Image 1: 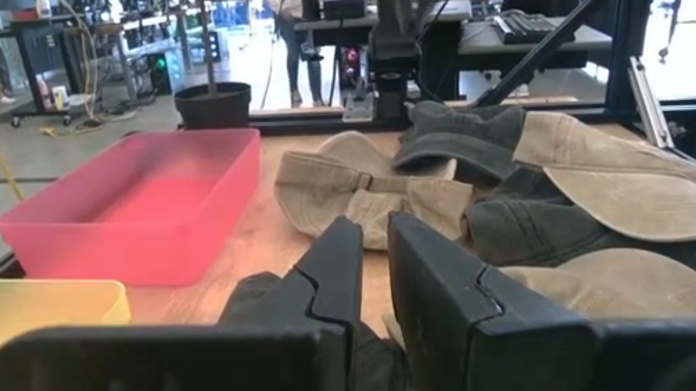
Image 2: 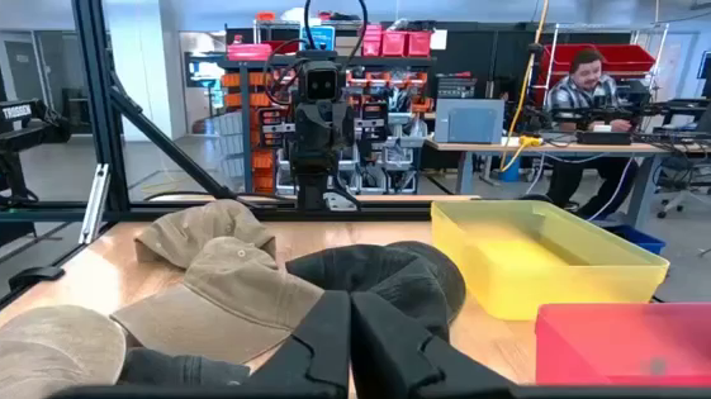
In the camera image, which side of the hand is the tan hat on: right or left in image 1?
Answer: Right
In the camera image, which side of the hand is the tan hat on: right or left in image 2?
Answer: Left
